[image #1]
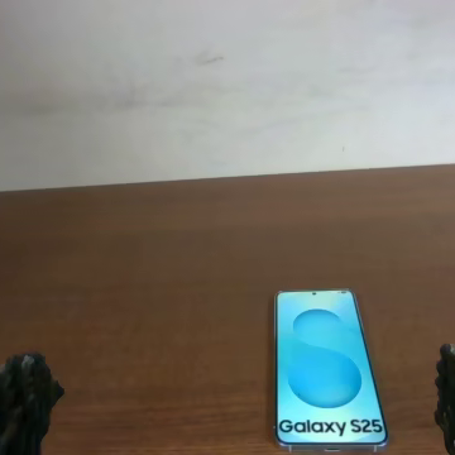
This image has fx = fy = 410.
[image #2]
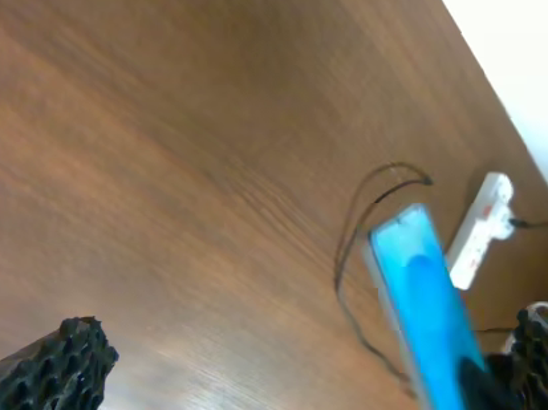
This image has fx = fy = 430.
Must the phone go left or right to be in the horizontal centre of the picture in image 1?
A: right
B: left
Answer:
B
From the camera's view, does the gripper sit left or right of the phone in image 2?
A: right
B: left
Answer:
B
